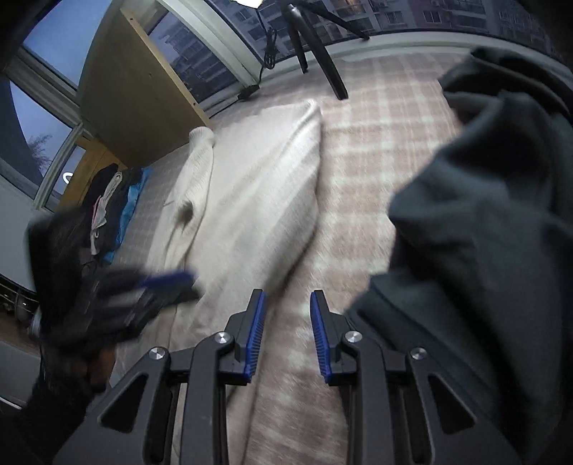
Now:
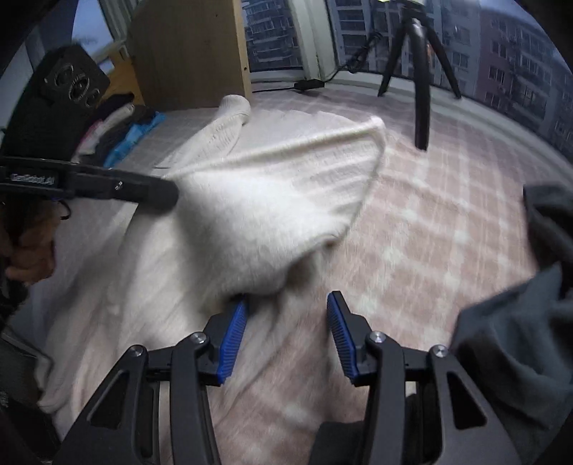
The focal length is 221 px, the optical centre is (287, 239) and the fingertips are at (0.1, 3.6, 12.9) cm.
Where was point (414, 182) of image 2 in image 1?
[341, 126]
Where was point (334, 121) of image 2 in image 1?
[276, 112]
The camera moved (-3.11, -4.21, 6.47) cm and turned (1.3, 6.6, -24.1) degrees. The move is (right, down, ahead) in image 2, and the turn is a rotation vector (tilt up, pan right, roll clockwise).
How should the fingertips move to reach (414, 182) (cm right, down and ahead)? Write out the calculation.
Same point in image 1: (341, 126)
Lens distortion: too large to triangulate
Depth by eye: about 16.9 cm
Right of the camera: about 11.4 cm
Down from the camera: about -5.1 cm
Offset = (right, down, depth) - fingertips = (11.4, -5.1, 16.9) - (0.1, 3.6, 12.9) = (11.3, -8.7, 4.0) cm
Is that point where the fingertips would close? no
